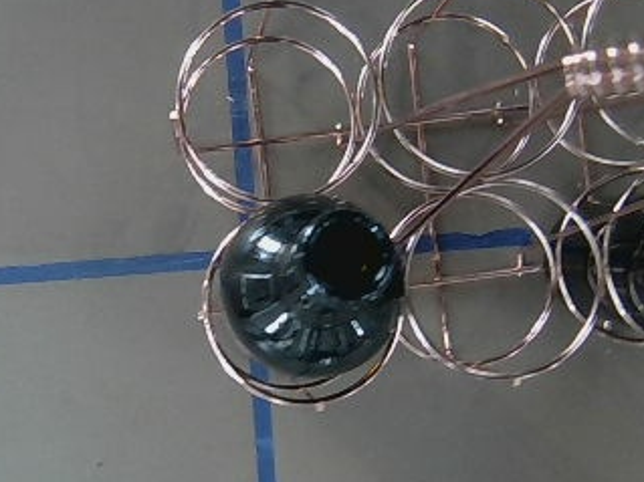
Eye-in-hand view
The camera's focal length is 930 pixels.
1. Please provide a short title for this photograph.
Dark glossy vessel in copper-coloured wire rack
2. Need depth of the spot at (29, 323) from the camera. Write numbers in words.
fifty centimetres
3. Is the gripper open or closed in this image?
No gripper is visible in the image, so its state cannot be determined.
4. Distance from camera to the basket at (261, 85): does it exceed 100 centimetres?
no
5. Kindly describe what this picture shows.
The picture shows a copper-coloured wire rack made of rings, with a glossy dark rounded vessel in one corner and another dark object at the right edge, on a grey surface marked with crossing lines of blue tape.
6. What distance is the spot at (469, 420) from the camera at? Write numbers in words.
fifty-two centimetres
7. For the log: distance between the basket at (261, 85) and the spot at (469, 420)? Write numbers in words.
twenty-two centimetres
